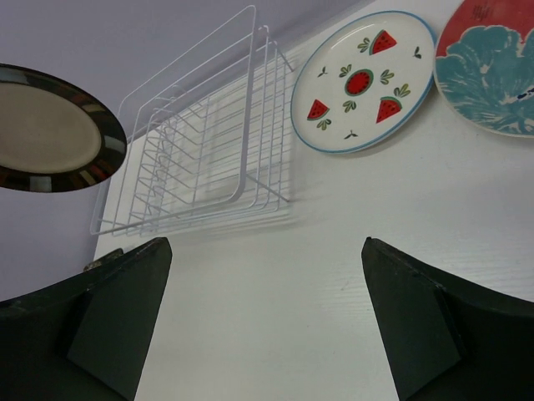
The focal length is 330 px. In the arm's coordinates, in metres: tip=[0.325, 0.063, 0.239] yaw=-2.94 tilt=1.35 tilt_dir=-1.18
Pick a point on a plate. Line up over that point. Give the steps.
Plate: pixel (365, 79)
Spot straight below the gripper: (425, 298)
Error right in the picture: about -0.021 m
Error up in the picture: about 0.281 m
Picture right, in the arm's axes = (cos(yaw), sin(yaw)) = (cos(-2.94), sin(-2.94)) = (-0.980, -0.200)
Picture up, in the arm's axes = (-sin(yaw), cos(yaw)) = (0.200, -0.980)
Move = error right * picture right + error up * picture up = -0.021 * (-0.980, -0.200) + 0.281 * (0.200, -0.980) = (0.077, -0.271) m
Goal = tip + move = (0.325, 0.063) + (0.077, -0.271) = (0.402, -0.208) m
Distance to move = sqrt(0.077^2 + (-0.271)^2) = 0.282 m
Lined up before the move (within 0.02 m)? 0.282 >= 0.02, so no
